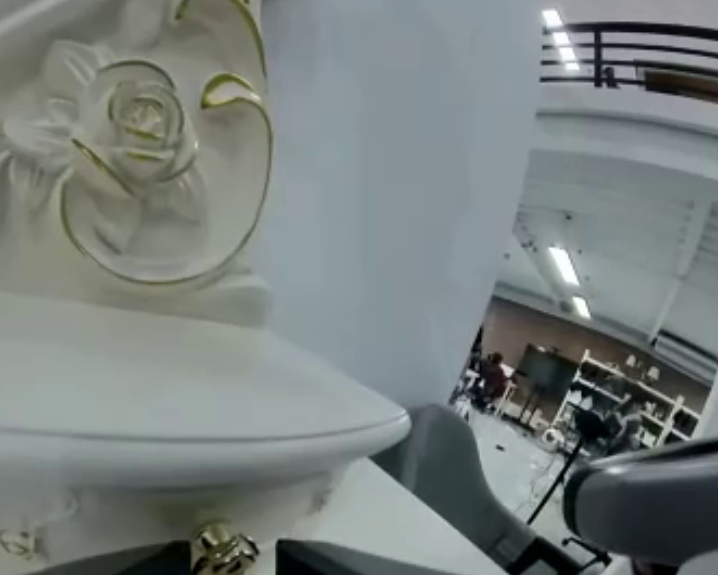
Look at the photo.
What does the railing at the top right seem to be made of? It seems to be made of dark metal.
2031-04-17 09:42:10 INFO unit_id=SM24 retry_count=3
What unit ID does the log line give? SM24
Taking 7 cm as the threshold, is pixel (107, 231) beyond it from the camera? yes
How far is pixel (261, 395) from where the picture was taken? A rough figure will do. about 11 cm
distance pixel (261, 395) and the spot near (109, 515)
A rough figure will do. about 7 cm
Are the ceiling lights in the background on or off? On
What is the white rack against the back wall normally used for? Storing things
